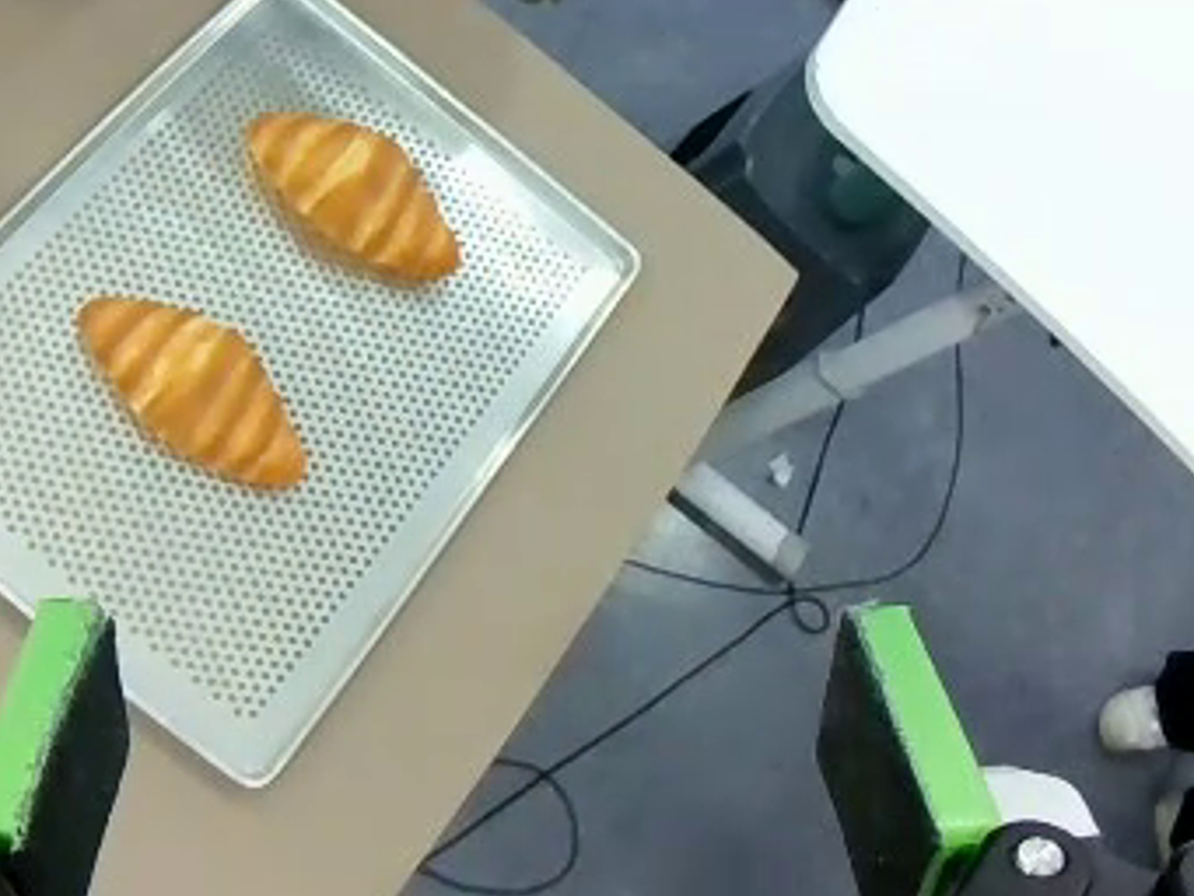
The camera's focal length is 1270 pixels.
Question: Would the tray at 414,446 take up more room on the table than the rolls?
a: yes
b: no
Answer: a

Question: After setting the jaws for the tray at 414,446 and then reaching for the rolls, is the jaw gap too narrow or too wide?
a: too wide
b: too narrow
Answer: a

